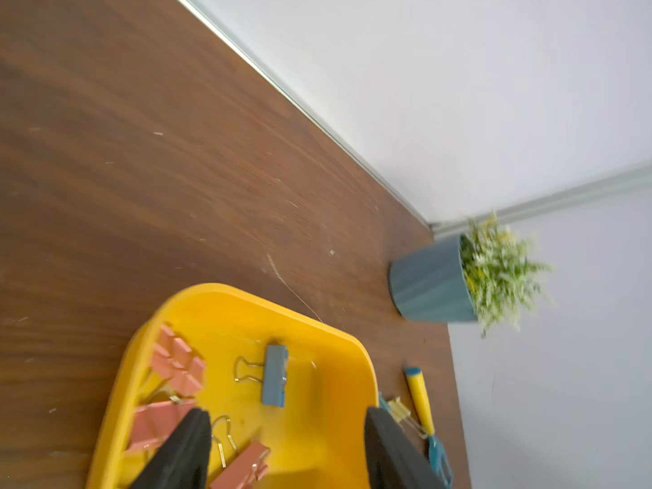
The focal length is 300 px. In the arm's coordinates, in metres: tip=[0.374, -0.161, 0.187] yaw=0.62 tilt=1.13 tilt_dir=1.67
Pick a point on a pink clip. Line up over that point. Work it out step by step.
Pink clip: pixel (248, 467)
Going straight down, the gripper lands at: (102, 402)
Gap right in the image ~ 0.115 m
Gap up in the image ~ -0.046 m
Image right, in the arm's axes = (cos(yaw), sin(yaw)) = (cos(0.62), sin(0.62)) = (0.814, 0.581)
Image up, in the arm's axes = (-sin(yaw), cos(yaw)) = (-0.581, 0.814)
Move = gap right * image right + gap up * image up = 0.115 * (0.814, 0.581) + (-0.046) * (-0.581, 0.814) = (0.120, 0.029) m
Target = tip + move = (0.374, -0.161) + (0.120, 0.029) = (0.494, -0.132) m
Length of the move = sqrt(0.120**2 + 0.029**2) = 0.123 m
Lined up before moving (within 0.02 m)? 0.123 >= 0.02, so no
